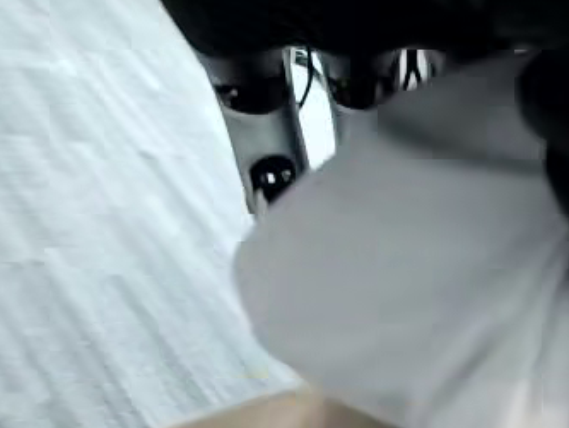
Judging by eye, the spot at x=190, y=332 is 1.084m from the camera.
As the crow flies, the spot at x=429, y=356 to the spot at x=50, y=334 is 1.001m.
The spot at x=50, y=334 has a depth from the camera of 0.976m.
From the lens, the spot at x=19, y=384 is about 0.893m away.
As the crow flies, the spot at x=499, y=363 to the spot at x=19, y=384 is 0.959m.
